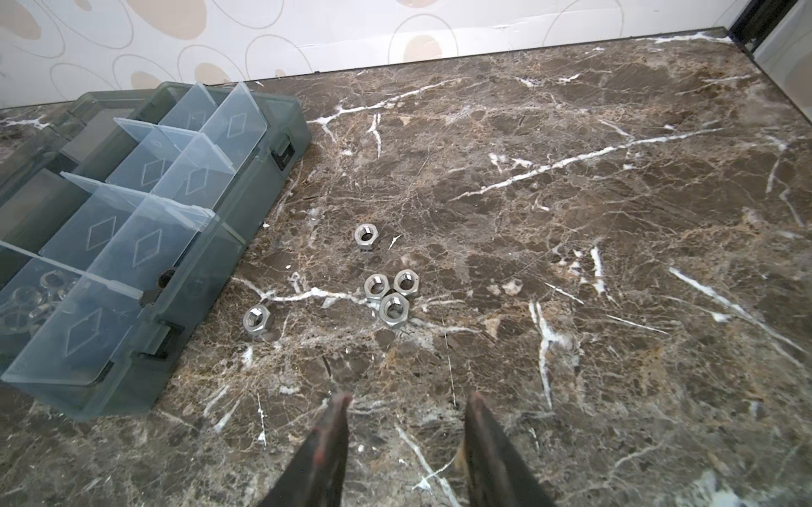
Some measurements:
**Question:** Would the hex nut at pixel (376, 286) have to move rightward in the image to sit directly above or below the frosted divider at pixel (193, 110)?
**Answer:** no

**Question:** If this photo were rotated 90 degrees counterclockwise, would the hex nut at pixel (376, 286) be below or above the frosted divider at pixel (193, 110)?
**Answer:** above

